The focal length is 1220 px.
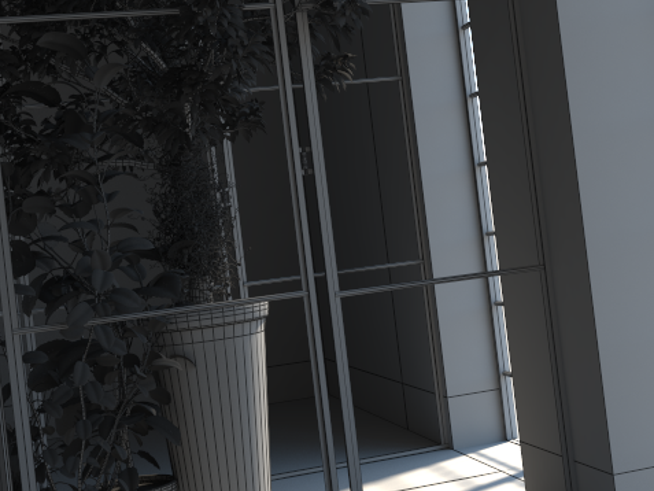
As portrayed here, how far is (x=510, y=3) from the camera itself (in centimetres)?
493

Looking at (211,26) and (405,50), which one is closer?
(211,26)

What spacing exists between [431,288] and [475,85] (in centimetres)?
125

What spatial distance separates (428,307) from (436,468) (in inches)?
40.7

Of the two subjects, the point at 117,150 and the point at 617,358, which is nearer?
the point at 617,358

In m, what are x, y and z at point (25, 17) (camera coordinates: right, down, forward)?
(-1.08, -0.83, 4.53)

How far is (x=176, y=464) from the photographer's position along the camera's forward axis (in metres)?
5.48

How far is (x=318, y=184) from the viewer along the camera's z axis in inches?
186

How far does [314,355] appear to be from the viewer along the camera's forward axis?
473 cm

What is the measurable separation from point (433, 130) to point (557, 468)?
2733 mm

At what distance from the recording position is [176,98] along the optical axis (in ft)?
16.7

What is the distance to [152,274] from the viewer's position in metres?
10.4

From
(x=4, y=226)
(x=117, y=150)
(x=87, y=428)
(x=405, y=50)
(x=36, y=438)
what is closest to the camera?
(x=4, y=226)

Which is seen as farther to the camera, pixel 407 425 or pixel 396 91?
pixel 407 425

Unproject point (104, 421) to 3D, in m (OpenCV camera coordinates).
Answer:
(-0.93, 0.75, 5.34)

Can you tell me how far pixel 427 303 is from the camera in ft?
24.1

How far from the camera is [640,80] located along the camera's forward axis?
15.2 feet

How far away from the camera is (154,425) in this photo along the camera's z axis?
531 centimetres

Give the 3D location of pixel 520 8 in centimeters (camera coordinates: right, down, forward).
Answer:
(79, -97, 492)

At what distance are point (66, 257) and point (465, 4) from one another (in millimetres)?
4514

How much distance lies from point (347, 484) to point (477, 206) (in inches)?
72.6

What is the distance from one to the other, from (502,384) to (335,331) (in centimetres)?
280

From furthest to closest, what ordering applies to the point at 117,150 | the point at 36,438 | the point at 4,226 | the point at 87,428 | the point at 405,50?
the point at 405,50 → the point at 117,150 → the point at 36,438 → the point at 87,428 → the point at 4,226
